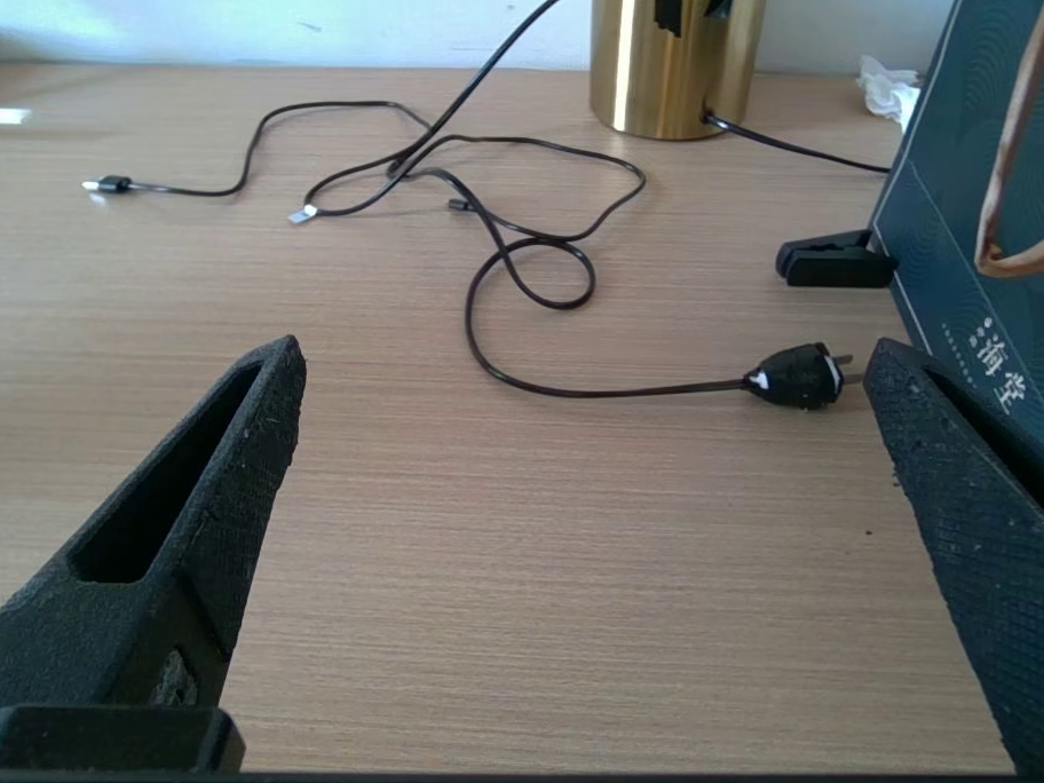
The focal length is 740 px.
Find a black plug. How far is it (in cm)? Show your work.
Pixel: (797, 379)
Endpoints: (753, 393), (839, 368)
Apparent size = √((839 - 753)² + (393 - 368)²) = 90 px
Physical size ≈ 4.4 cm
Distance from the camera = focal length × physical size / apparent size = 740 × 4.4 / 90 = 36.2 cm
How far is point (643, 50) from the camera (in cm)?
48.6
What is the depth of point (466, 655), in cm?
27.4
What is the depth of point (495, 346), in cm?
38.9
